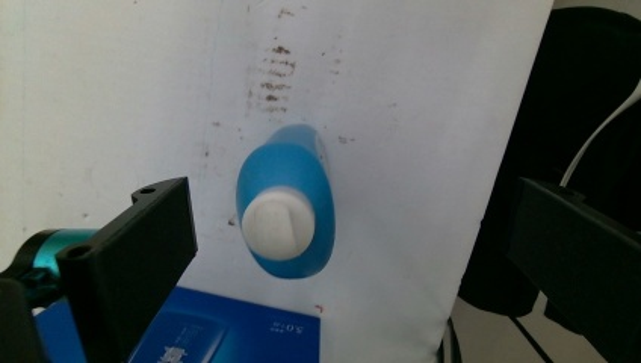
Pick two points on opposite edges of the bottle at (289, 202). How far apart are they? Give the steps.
Actual span ≈ 4.9 cm
Endpoints: (237, 211), (331, 196)
Span in pixels = √((331 − 237)² + (211 − 196)²) = 95 px
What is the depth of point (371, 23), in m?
0.307
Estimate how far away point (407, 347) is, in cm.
37.9
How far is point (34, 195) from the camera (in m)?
0.343
